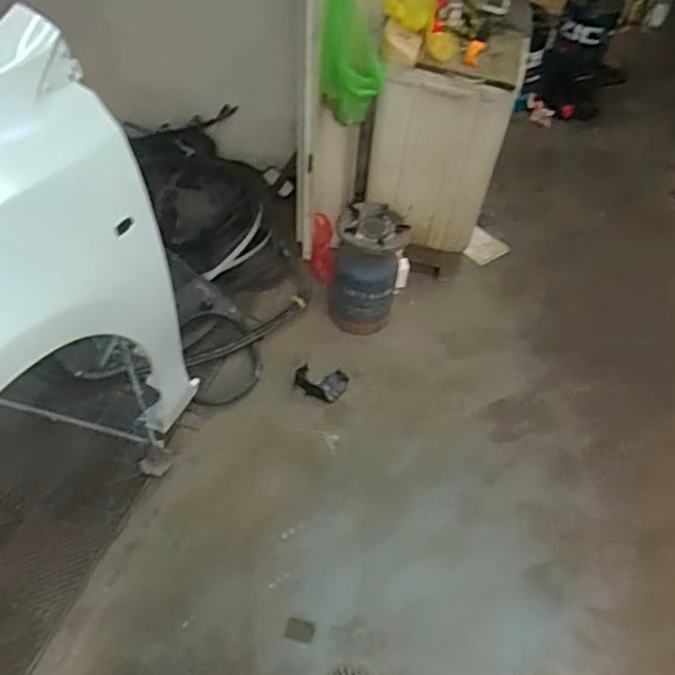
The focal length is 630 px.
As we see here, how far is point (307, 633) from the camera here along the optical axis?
1386mm

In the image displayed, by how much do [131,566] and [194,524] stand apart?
167 millimetres

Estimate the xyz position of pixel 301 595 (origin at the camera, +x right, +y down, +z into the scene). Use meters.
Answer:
(-0.083, 0.593, 1.440)

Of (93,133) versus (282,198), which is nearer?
(93,133)

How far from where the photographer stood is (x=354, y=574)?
1.474 metres

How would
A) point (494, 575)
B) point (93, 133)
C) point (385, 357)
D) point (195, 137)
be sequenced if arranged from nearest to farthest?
point (93, 133), point (494, 575), point (385, 357), point (195, 137)

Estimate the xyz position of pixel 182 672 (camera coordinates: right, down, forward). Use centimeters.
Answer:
(-32.8, 71.4, 134.1)

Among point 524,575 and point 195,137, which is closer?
point 524,575

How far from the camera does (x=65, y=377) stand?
1666mm

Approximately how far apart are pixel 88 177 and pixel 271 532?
923 mm

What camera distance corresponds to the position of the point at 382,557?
1.508 metres

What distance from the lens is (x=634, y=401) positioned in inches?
75.10

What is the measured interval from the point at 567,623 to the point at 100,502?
1.153 meters

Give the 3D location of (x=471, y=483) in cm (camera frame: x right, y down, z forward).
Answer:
(35.9, 39.0, 166.2)

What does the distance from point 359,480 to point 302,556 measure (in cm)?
26.1

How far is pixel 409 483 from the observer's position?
166.4cm

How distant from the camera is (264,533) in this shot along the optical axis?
153.5cm

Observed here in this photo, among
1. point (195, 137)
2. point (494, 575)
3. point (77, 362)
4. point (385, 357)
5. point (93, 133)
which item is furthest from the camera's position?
point (195, 137)

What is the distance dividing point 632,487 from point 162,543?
4.137ft

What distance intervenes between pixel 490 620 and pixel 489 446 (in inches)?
19.30

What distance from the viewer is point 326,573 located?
1.472 m

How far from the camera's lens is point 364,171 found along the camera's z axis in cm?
192.6

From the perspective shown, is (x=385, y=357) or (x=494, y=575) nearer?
(x=494, y=575)
